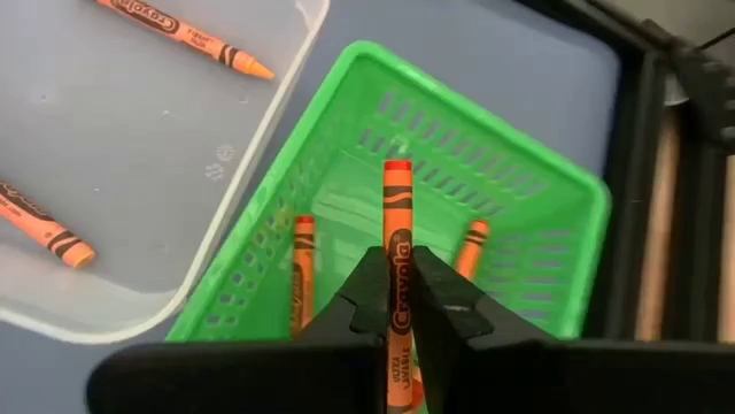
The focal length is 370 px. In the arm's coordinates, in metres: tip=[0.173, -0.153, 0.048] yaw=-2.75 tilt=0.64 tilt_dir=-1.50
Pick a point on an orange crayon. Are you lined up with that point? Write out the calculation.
Orange crayon: at (396, 174)
Spot straight below the gripper: (361, 281)
Gap right in the picture: about -0.006 m, ignoring height (the point only appears right of the landing spot because of the viewpoint)
Gap up in the picture: about 0.025 m
Picture right, in the arm's axes = (cos(yaw), sin(yaw)) = (cos(-2.75), sin(-2.75)) = (-0.924, -0.382)
Picture up, in the arm's axes = (-sin(yaw), cos(yaw)) = (0.382, -0.924)
Move = gap right * picture right + gap up * picture up = -0.006 * (-0.924, -0.382) + 0.025 * (0.382, -0.924) = (0.015, -0.021) m
Target = tip + move = (0.173, -0.153) + (0.015, -0.021) = (0.188, -0.174) m
Distance to move = sqrt(0.015^2 + (-0.021)^2) = 0.026 m
Lined up (within 0.02 m)? 0.026 >= 0.02, so no
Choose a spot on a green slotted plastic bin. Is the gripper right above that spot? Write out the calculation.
Green slotted plastic bin: at (384, 114)
Spot straight below the gripper: (361, 281)
Gap right in the picture: about 0.002 m
Gap up in the picture: about 0.065 m
Picture right, in the arm's axes = (cos(yaw), sin(yaw)) = (cos(-2.75), sin(-2.75)) = (-0.924, -0.382)
Picture up, in the arm's axes = (-sin(yaw), cos(yaw)) = (0.382, -0.924)
Move = gap right * picture right + gap up * picture up = 0.002 * (-0.924, -0.382) + 0.065 * (0.382, -0.924) = (0.023, -0.061) m
Target = tip + move = (0.173, -0.153) + (0.023, -0.061) = (0.196, -0.214) m
Distance to move = sqrt(0.023^2 + (-0.061)^2) = 0.065 m
Lined up (within 0.02 m)? 0.065 >= 0.02, so no
